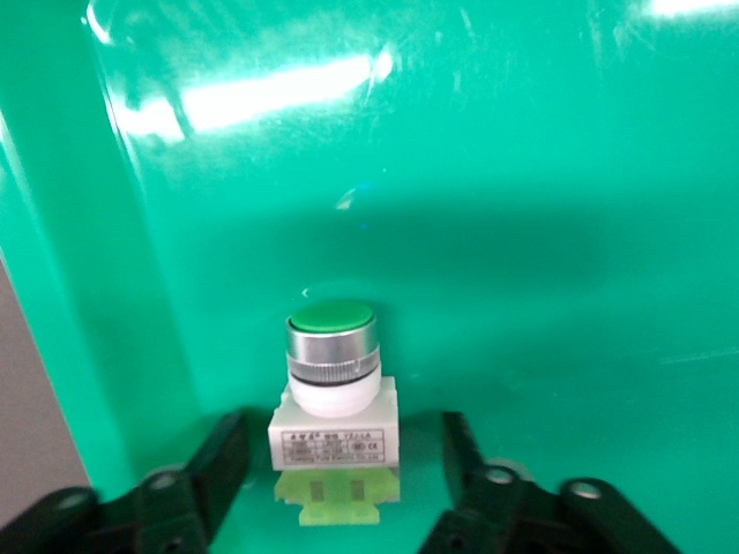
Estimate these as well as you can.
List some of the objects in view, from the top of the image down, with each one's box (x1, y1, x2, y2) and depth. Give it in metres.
green plastic bin: [0, 0, 739, 554]; 0.138 m
green push button switch: [290, 300, 373, 334]; 0.136 m

